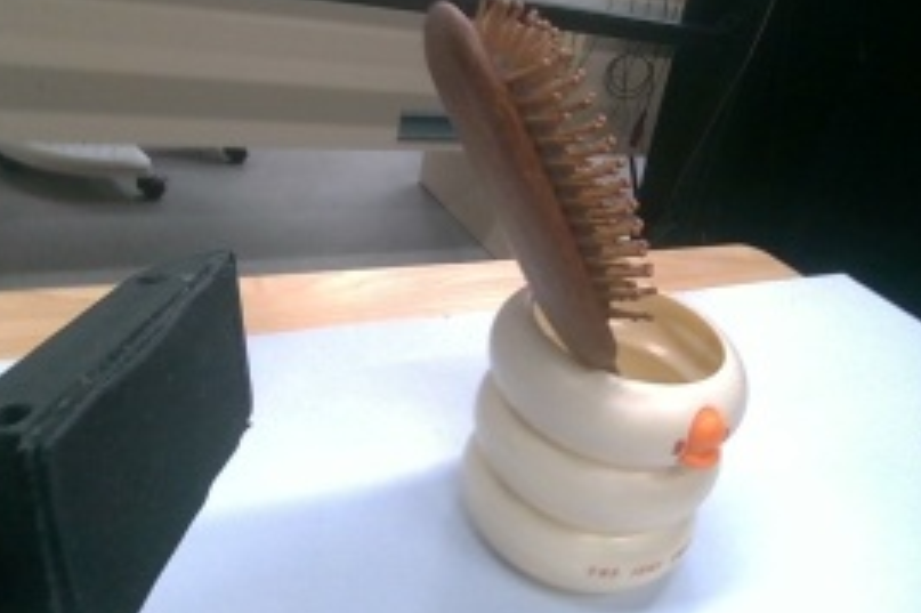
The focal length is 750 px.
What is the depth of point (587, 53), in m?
1.71
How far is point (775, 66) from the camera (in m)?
1.47
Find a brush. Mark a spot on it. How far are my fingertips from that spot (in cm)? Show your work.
Where the fingertips would meet: pixel (574, 281), depth ≈ 11.4 cm
Brush: pixel (532, 135), depth ≈ 20.9 cm
Forward = object depth − fingertip depth = 20.9 − 11.4 = 9.5 cm
Right of the fingertips ≈ -0.4 cm
Down from the fingertips ≈ -3.5 cm
Straight-line distance = √(forward² + right² + down²) = √(9.5² + (-0.4)² + (-3.5)²) = 10.1 cm
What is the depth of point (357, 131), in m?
1.54
